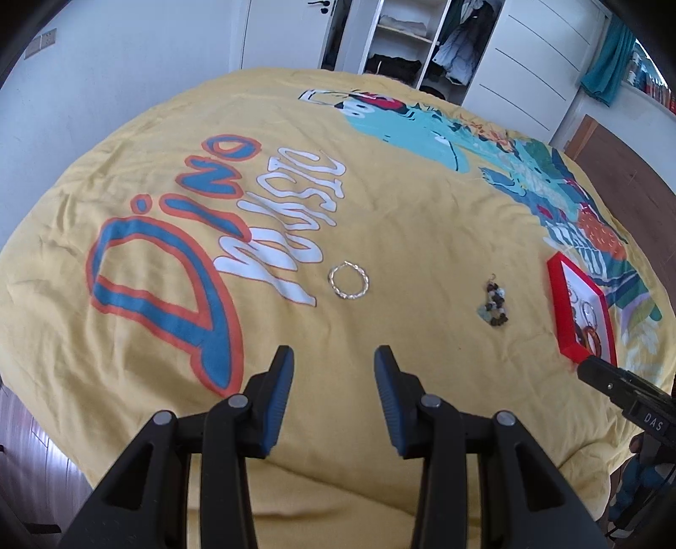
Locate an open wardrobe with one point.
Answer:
[405,46]

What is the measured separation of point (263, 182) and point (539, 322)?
43.7 cm

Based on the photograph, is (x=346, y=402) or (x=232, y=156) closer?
(x=346, y=402)

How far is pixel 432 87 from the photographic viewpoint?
1465 mm

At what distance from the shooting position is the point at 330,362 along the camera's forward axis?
0.665 feet

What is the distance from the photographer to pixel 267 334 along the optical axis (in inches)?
7.99

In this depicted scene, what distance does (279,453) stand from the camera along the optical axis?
15.9 centimetres

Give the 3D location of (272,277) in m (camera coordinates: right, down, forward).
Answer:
(-0.057, -0.007, 0.232)

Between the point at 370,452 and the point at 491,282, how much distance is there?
268 millimetres

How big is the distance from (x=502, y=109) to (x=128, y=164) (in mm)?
1861

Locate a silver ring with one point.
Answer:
(349, 280)

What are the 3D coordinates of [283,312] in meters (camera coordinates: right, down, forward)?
(-0.044, 0.023, 0.216)

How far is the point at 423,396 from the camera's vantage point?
79mm

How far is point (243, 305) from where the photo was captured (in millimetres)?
211

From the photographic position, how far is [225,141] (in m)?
0.37

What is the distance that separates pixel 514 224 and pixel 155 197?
61.8cm

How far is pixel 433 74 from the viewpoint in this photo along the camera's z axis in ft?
3.78

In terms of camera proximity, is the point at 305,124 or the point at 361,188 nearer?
the point at 361,188

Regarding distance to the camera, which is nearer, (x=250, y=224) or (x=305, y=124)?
(x=250, y=224)

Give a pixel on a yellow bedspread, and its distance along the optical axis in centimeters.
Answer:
(380,190), 37.3 centimeters
